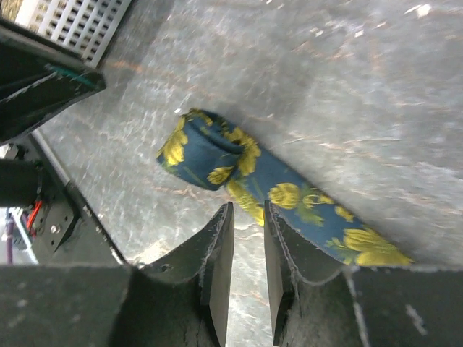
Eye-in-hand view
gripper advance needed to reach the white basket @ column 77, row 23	24.3 centimetres
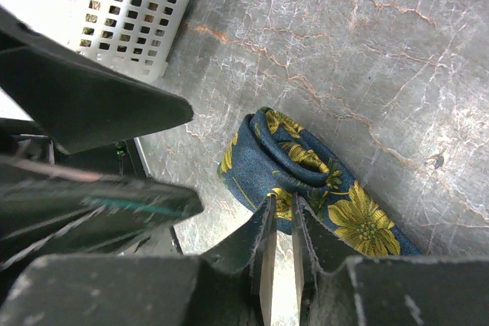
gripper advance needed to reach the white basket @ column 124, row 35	15.6 centimetres
